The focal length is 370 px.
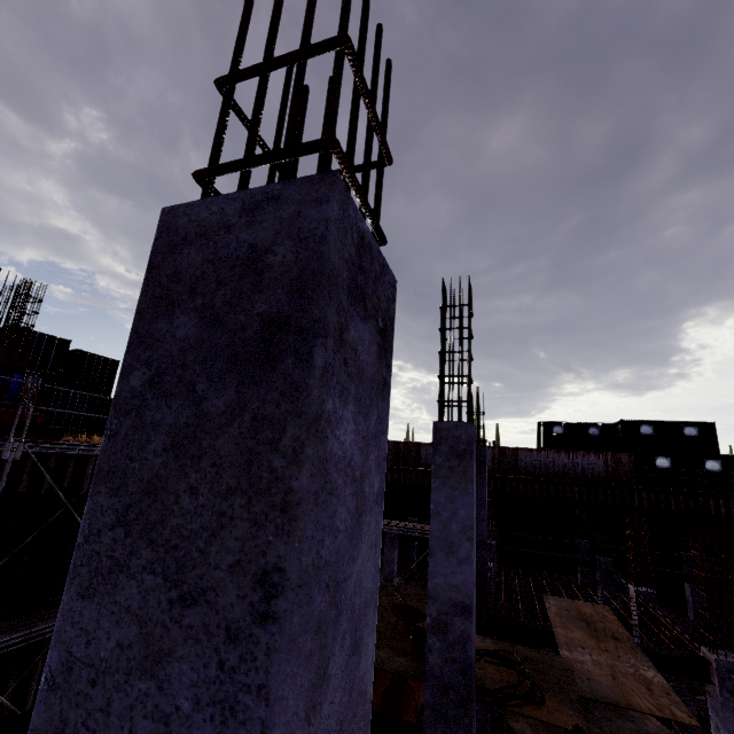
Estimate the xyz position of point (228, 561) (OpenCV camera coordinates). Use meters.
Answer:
(-0.29, 0.40, 0.76)

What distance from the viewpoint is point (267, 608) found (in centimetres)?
71

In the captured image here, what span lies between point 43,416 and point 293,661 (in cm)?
1370

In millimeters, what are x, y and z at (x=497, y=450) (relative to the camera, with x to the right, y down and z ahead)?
(10751, 6868, 30312)

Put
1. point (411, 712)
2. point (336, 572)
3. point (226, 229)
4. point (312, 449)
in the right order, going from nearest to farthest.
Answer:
point (312, 449) < point (336, 572) < point (226, 229) < point (411, 712)

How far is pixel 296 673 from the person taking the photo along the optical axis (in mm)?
725

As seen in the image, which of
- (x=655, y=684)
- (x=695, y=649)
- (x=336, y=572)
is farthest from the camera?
(x=695, y=649)

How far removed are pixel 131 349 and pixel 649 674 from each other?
33.1 ft

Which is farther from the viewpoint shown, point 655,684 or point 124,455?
point 655,684

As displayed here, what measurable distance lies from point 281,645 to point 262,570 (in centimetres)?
13

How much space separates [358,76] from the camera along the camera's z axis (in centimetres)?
125

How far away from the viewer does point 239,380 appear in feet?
2.87

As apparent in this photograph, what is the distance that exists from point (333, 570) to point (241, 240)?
2.90 ft

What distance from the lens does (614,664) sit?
7113mm

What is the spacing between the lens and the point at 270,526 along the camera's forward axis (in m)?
0.75

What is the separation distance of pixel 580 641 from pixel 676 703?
212 centimetres

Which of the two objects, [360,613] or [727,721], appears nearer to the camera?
[360,613]

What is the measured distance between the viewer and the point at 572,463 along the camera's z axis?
2828 centimetres

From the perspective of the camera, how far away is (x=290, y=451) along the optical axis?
78cm

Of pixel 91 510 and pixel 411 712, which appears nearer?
pixel 91 510

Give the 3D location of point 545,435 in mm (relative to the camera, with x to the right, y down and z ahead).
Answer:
(16461, 6299, 33875)

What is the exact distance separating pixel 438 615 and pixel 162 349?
5444 millimetres

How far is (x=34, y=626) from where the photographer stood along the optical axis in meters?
8.23
